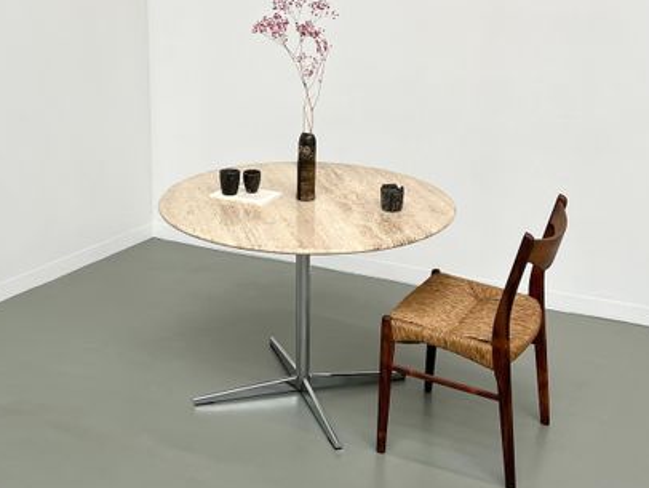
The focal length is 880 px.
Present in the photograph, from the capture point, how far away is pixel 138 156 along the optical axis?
16.3 ft

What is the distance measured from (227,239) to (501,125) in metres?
1.89

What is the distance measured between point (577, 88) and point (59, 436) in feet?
8.58

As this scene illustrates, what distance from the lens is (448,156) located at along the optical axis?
169 inches

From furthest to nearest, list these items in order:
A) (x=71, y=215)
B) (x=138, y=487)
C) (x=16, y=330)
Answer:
(x=71, y=215), (x=16, y=330), (x=138, y=487)

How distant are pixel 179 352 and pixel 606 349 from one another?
178 centimetres

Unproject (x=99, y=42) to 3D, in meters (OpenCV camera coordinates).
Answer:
(-1.18, -1.06, 4.54)

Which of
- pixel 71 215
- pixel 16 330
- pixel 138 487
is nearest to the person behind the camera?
pixel 138 487

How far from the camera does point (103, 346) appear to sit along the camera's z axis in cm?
368

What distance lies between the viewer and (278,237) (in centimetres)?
273

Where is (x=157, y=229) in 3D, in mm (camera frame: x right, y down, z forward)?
(-983, -85, 5144)

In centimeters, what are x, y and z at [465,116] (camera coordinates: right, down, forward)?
(67, -61, 420)

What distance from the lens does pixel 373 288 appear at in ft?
14.4

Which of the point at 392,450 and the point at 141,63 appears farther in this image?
the point at 141,63

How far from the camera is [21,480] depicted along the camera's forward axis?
8.99ft

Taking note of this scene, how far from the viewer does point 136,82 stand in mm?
4856

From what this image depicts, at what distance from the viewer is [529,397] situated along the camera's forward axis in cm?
336

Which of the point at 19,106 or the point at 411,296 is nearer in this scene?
the point at 411,296

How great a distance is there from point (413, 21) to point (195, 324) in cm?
176

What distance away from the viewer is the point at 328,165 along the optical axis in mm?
3677

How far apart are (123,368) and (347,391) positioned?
887mm

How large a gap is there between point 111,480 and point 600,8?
2771mm
